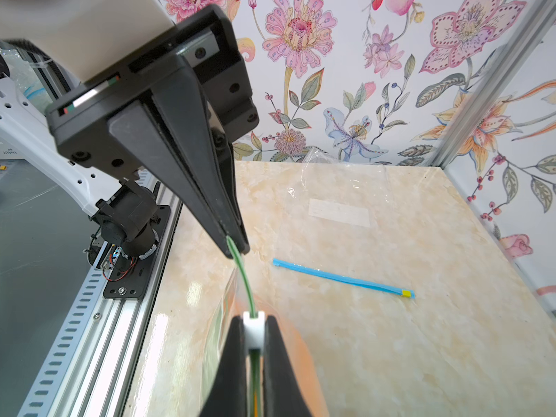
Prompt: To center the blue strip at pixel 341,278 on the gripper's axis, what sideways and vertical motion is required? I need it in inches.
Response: It's 5.9 in to the right and 9.3 in down.

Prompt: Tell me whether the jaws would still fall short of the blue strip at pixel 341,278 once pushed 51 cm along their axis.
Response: No.

